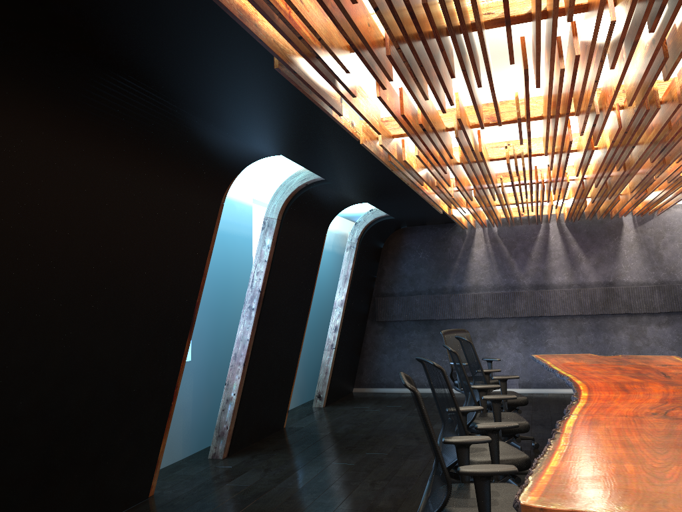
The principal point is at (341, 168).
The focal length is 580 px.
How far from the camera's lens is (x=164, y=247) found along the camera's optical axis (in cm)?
491

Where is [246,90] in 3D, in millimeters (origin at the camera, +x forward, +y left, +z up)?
(3892, 632, 519)

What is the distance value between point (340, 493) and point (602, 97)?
4.03m

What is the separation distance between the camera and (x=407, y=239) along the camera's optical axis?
37.4 ft

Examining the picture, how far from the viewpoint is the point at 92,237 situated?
412 centimetres

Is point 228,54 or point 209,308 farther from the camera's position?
point 209,308

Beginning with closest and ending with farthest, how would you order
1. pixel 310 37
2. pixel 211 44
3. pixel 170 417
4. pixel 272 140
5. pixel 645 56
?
pixel 310 37
pixel 211 44
pixel 645 56
pixel 272 140
pixel 170 417

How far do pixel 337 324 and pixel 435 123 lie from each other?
6136 millimetres

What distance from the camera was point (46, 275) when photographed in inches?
149

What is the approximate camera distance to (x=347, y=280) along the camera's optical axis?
32.5ft

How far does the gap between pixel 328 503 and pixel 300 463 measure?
4.55 ft

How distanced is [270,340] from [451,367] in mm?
2597

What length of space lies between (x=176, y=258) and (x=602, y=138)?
4.10 meters

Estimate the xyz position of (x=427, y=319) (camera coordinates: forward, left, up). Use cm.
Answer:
(1096, -162, -282)

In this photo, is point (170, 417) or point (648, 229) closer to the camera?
point (170, 417)

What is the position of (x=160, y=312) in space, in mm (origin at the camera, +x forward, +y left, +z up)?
(5003, 1543, -1233)

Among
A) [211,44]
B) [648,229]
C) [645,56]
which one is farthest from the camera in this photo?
[648,229]

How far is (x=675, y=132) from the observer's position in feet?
16.1

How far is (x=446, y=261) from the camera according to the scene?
1108 centimetres

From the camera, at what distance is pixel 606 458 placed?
2964 mm

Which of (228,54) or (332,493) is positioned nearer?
(228,54)

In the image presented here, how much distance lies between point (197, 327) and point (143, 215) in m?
3.05

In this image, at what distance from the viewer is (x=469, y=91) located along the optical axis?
3.69m
